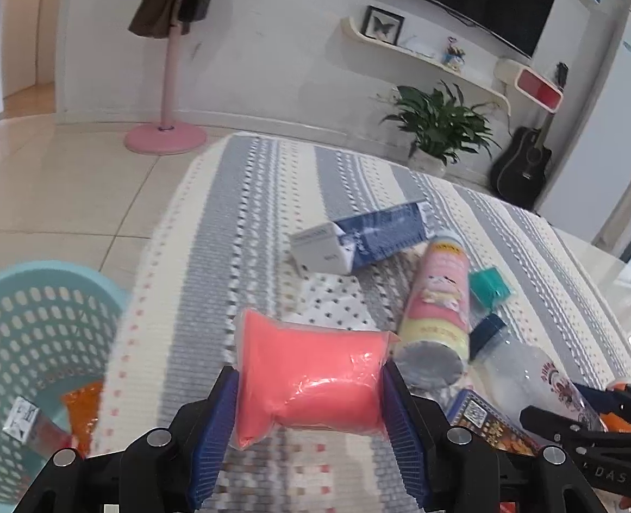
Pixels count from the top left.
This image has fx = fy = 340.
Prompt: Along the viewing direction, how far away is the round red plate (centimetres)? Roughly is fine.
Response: not in frame

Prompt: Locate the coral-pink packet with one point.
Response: (311, 375)

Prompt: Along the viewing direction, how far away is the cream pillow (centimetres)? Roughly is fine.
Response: not in frame

